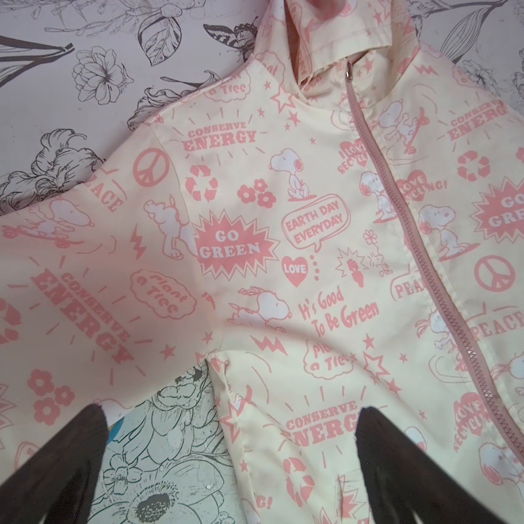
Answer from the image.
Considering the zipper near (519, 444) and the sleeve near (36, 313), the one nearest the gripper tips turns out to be the sleeve.
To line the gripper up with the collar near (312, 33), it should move 0.070 m to the right and 0.136 m up.
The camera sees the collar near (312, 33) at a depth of 0.261 m.
